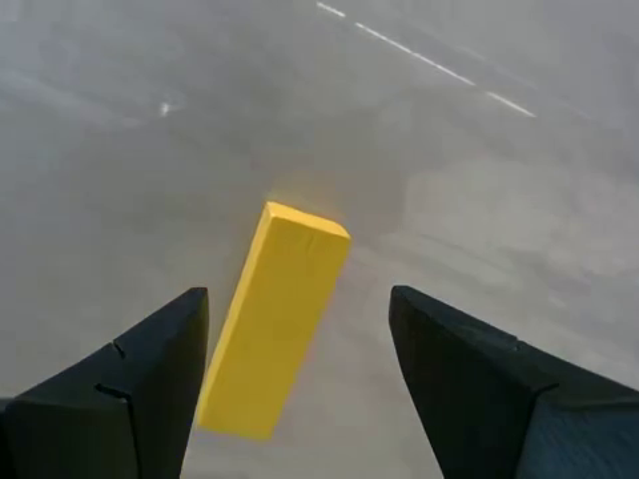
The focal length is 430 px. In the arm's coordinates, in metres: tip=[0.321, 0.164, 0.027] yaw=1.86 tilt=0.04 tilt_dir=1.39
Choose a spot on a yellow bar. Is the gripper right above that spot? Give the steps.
Yellow bar: pixel (274, 319)
Where the gripper would land: (305, 285)
Offset right in the picture ≈ -0.008 m
Offset up in the picture ≈ -0.010 m
Picture right, in the arm's axes = (cos(yaw), sin(yaw)) = (cos(1.86), sin(1.86)) = (-0.285, 0.958)
Picture up, in the arm's axes = (-sin(yaw), cos(yaw)) = (-0.958, -0.285)
Move = offset right × picture right + offset up × picture up = -0.008 × (-0.285, 0.958) + (-0.010) × (-0.958, -0.285) = (0.012, -0.005) m
Goal = tip + move = (0.321, 0.164) + (0.012, -0.005) = (0.333, 0.159) m
Distance to move = √(0.012² + (-0.005)²) = 0.013 m
Lined up (within 0.02 m)? 0.013 < 0.02, so yes
